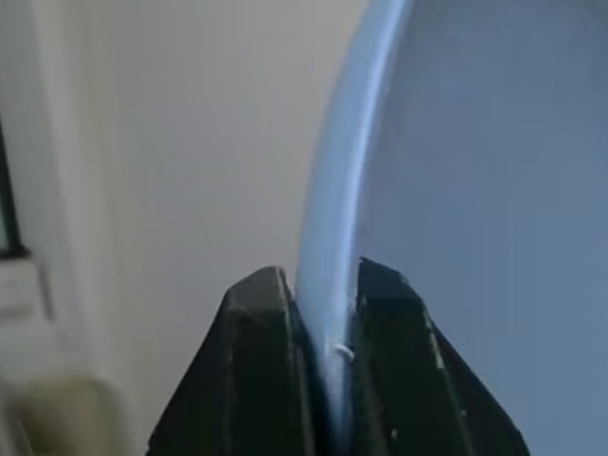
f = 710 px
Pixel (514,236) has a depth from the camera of 15 cm.
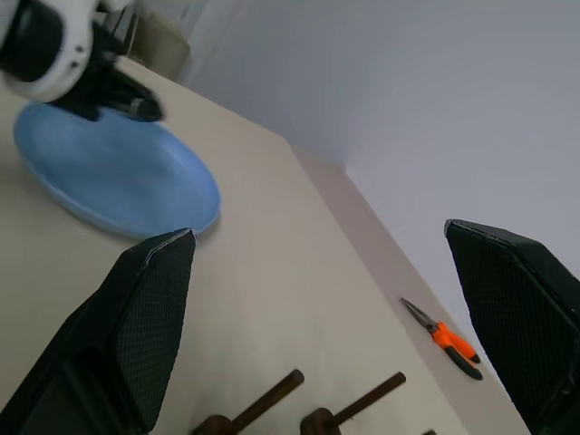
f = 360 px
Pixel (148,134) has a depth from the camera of 42 cm.
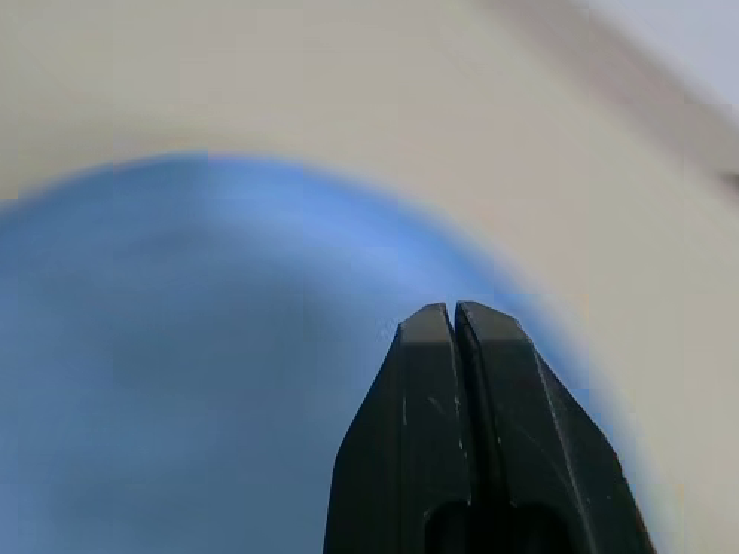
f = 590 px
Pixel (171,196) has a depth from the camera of 19 cm.
